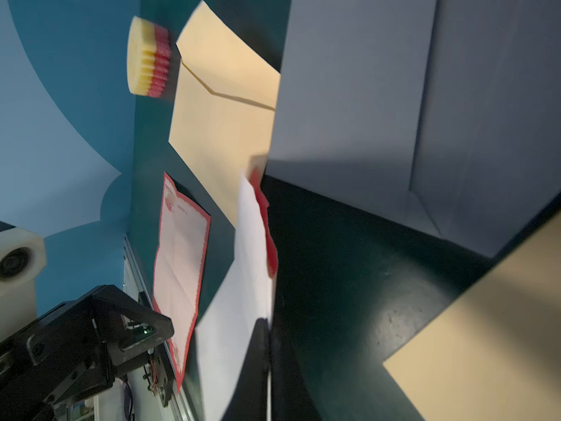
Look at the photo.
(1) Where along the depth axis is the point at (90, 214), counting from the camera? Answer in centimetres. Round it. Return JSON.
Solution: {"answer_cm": 55}
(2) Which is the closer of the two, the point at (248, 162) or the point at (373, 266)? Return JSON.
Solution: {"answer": "point at (373, 266)"}
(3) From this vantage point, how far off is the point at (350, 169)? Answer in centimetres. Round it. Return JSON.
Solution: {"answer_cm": 13}
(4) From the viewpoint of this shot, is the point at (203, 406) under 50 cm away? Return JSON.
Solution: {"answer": true}
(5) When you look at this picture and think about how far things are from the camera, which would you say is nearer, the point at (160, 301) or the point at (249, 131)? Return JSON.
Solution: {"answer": "point at (249, 131)"}
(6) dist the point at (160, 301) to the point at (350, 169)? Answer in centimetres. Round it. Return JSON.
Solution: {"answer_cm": 39}
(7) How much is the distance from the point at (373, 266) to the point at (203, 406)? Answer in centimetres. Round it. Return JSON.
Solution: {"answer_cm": 29}
